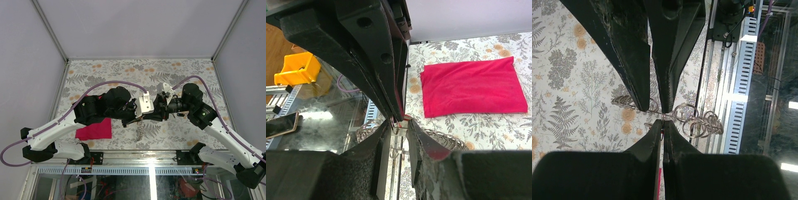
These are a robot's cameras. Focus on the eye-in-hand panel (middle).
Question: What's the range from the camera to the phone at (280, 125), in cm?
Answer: 58.7 centimetres

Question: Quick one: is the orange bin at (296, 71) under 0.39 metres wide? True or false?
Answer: true

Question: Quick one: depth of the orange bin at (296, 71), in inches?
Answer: 25.3 inches

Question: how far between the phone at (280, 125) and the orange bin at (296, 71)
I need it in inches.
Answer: 8.4 inches

